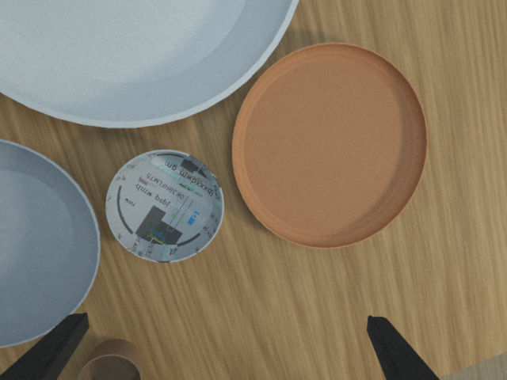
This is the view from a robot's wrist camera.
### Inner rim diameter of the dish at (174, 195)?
Approx. 0.071 m

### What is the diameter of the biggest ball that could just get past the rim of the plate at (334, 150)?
Approx. 0.141 m

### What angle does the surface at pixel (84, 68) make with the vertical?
Approx. 90°

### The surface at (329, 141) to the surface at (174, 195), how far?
Approx. 0.116 m

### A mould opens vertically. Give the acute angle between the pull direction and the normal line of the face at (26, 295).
Approx. 41°

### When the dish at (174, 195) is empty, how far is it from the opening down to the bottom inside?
Approx. 0.021 m

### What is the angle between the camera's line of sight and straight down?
Approx. 14°

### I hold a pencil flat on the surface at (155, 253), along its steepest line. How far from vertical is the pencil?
Approx. 10°

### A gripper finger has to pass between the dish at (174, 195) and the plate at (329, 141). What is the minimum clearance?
Approx. 0.012 m

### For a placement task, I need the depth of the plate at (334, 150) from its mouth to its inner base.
Approx. 0.012 m

